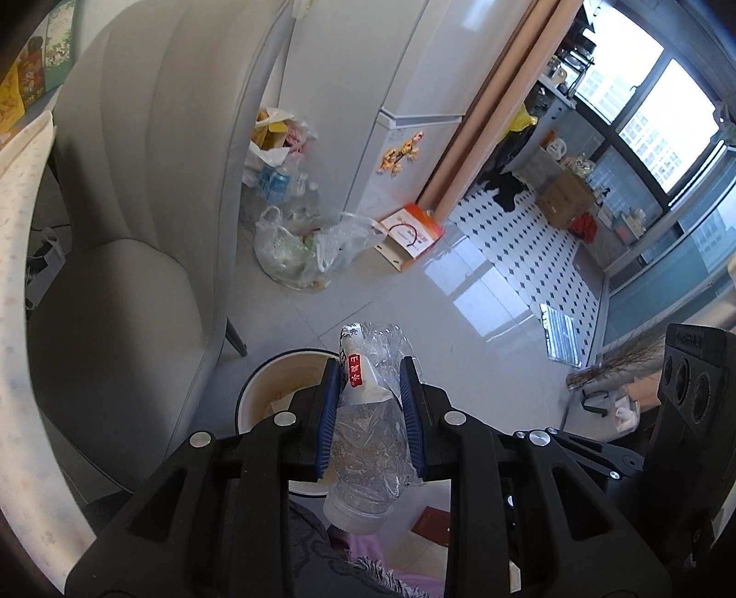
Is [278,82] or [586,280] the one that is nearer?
[278,82]

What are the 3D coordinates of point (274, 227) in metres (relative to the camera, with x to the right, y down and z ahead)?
(-0.270, -0.194, 0.772)

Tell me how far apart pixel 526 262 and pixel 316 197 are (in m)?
1.271

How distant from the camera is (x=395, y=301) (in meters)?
1.056

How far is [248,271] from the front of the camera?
0.909 m

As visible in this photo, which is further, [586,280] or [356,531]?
[586,280]

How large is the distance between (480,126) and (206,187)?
3.286 ft

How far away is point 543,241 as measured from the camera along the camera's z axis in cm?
172.2

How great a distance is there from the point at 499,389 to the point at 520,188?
5.748 feet

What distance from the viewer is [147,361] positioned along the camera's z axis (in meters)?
0.322

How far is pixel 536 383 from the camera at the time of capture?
108.5 cm

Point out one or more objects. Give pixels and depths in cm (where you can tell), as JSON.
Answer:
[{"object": "orange-white box", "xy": [410, 235], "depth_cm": 109.5}, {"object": "grey upholstered chair", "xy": [138, 207], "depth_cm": 35.2}, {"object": "crushed clear plastic bottle", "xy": [368, 428]}]

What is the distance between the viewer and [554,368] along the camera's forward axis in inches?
45.94

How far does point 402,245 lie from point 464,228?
56.7 centimetres

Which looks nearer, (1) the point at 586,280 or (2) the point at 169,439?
(2) the point at 169,439

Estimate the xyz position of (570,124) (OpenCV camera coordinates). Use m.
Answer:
(1.796, -1.511, 1.682)

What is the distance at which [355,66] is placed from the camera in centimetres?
58.3

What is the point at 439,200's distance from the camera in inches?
47.79
